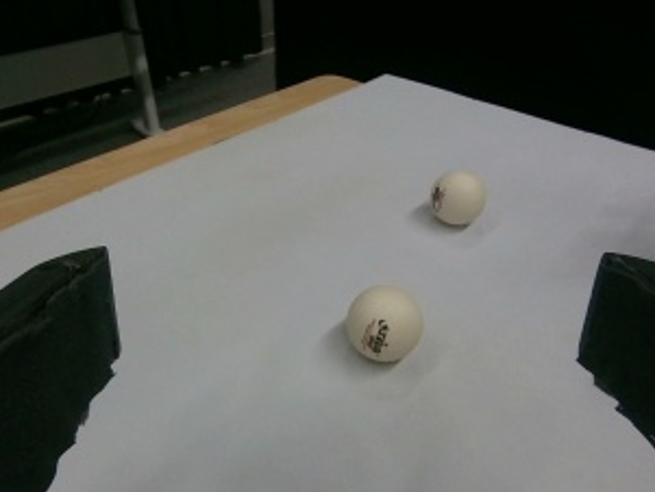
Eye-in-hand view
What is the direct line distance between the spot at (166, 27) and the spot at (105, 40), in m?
0.69
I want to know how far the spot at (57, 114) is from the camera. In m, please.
1.98
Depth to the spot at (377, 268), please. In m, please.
0.32
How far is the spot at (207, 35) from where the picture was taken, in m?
2.40
